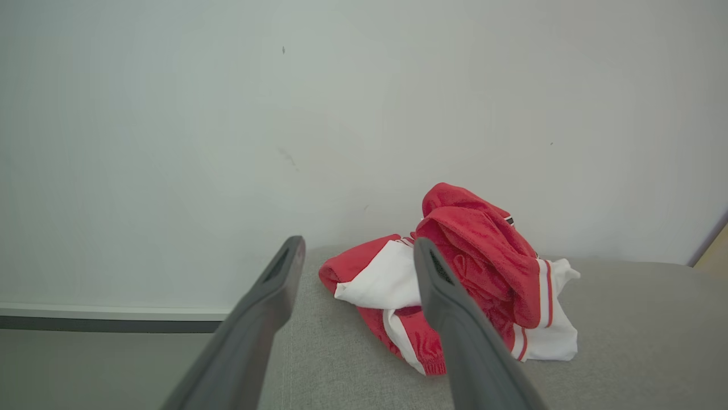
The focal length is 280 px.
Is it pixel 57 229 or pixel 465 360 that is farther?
pixel 57 229

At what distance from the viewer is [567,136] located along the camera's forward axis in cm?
57.5

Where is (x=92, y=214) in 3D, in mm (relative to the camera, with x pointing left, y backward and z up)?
(473, -472, 22)

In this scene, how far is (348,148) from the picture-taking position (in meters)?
0.504

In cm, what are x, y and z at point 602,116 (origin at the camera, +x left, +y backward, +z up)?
(-51.0, -56.6, 23.5)

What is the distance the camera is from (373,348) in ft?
0.889

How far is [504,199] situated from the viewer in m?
0.622

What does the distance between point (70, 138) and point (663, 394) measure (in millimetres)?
823

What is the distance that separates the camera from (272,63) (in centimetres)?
41.9

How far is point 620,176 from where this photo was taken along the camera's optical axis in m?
0.655

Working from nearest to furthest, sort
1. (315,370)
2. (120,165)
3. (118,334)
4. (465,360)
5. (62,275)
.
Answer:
1. (465,360)
2. (315,370)
3. (120,165)
4. (62,275)
5. (118,334)

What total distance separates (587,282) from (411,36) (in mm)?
483

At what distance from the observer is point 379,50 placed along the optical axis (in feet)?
1.438

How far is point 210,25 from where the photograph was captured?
38.2 cm

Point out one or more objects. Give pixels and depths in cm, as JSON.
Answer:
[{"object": "clothing", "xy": [483, 257], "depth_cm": 24.5}, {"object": "seat", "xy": [625, 319], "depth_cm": 34.9}]

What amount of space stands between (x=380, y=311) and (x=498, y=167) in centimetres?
46.2

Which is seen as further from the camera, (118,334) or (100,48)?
(118,334)

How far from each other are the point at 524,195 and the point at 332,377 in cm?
58.4
